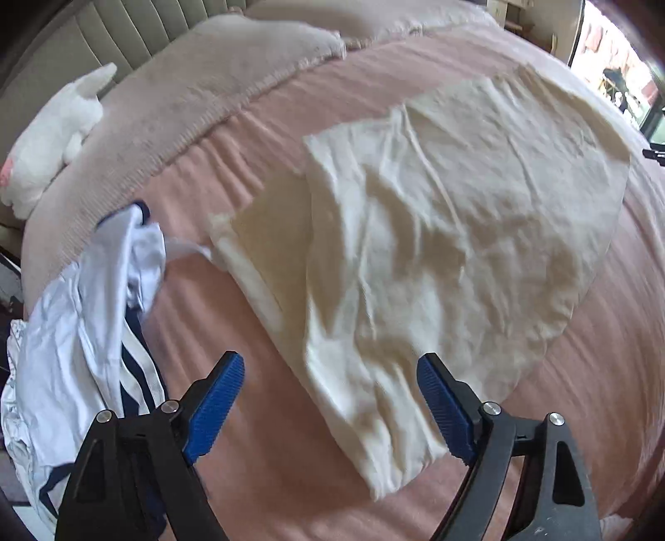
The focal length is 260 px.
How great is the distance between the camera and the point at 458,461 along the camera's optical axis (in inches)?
4.13

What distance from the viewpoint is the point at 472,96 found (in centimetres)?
19.3

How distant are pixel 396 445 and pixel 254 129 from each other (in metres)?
0.280

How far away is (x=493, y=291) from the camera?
13.3 centimetres

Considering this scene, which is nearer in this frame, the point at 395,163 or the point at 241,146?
the point at 395,163

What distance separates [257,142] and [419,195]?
152 millimetres

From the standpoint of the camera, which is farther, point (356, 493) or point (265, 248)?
point (265, 248)

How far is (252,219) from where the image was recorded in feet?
0.572

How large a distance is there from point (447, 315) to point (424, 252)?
41mm

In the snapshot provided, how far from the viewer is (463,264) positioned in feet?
0.463

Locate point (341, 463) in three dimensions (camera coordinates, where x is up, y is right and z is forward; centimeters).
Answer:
(-9.8, 0.7, 11.5)

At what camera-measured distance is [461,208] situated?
153 millimetres

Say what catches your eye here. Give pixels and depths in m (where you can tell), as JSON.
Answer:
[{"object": "pillow", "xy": [199, 70]}, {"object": "white plush toy", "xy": [54, 133]}, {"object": "pink bedspread", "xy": [257, 174], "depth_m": 0.188}]

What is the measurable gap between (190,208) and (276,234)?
91mm

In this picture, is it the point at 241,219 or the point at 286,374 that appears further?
the point at 241,219

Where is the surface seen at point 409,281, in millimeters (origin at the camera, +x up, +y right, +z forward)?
(2, 47, 143)

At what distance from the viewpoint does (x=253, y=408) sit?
13.1 centimetres

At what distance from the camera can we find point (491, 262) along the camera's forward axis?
5.46 inches
